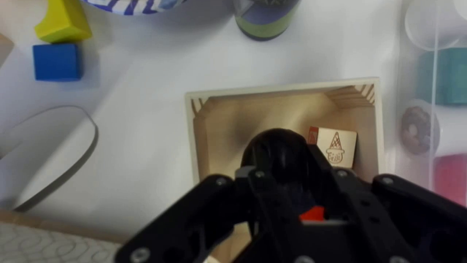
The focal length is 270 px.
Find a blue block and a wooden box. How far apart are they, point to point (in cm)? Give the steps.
Blue block: at (57, 64), depth ≈ 22.2 cm
Wooden box: at (231, 114), depth ≈ 24.0 cm
Offset across the image ≈ 14.9 cm
Depth offset = 24.0 − 22.2 = 1.8 cm
Total distance = √(offset across the image² + depth offset²) = √(14.9² + 1.8²) = 15.0 cm
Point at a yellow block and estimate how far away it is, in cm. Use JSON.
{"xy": [64, 26], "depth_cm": 20.9}
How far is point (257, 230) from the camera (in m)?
0.107
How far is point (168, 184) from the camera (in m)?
0.246
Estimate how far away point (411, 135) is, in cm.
22.3
